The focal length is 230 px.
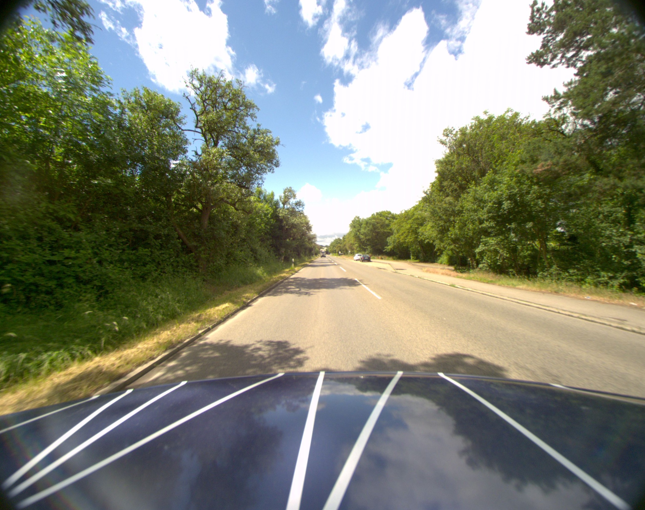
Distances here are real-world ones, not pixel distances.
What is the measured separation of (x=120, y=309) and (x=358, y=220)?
199ft

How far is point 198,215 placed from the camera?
38.5 feet

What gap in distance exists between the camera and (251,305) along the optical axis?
770 centimetres

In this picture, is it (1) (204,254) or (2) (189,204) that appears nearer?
(2) (189,204)

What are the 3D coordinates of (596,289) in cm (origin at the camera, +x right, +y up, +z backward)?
(1047, -132, -877)

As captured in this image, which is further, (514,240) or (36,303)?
(514,240)

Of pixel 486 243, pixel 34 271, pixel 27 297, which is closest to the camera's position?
pixel 27 297

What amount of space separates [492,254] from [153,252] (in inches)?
699

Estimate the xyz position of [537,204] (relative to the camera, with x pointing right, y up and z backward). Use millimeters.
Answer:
(8791, 2076, -9400)

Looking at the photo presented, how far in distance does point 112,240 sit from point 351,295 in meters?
8.03

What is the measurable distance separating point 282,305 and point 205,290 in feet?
15.6

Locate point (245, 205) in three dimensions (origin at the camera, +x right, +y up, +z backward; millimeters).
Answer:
(-4693, 3031, -14090)

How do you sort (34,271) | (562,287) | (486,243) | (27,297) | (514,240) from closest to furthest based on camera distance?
(27,297) → (34,271) → (562,287) → (514,240) → (486,243)

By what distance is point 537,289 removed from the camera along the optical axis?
9196 millimetres

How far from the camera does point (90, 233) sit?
746 centimetres

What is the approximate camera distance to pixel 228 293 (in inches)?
413

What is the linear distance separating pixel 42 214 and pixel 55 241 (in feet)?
2.68

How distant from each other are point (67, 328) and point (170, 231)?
5623 mm

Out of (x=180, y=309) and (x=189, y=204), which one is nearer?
(x=180, y=309)

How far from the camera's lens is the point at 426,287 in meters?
11.3

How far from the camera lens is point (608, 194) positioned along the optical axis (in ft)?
24.6

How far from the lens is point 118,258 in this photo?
7825 mm

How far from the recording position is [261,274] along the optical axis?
1608 cm
